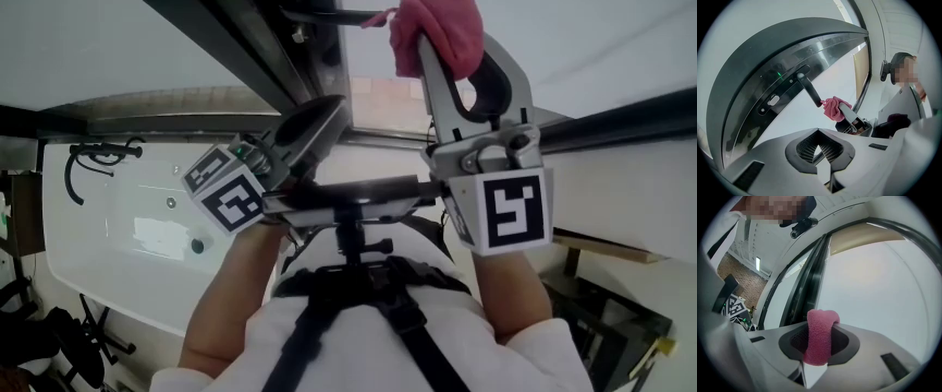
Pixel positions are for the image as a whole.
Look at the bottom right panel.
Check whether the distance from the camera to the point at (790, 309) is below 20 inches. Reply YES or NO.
YES
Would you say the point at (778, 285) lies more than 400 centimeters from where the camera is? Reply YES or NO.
NO
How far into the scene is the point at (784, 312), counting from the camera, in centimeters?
26.7 centimeters
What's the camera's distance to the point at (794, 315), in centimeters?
23.8 centimeters
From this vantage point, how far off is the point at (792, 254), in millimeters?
1478 millimeters
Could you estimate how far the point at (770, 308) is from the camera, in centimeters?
109.1 centimeters
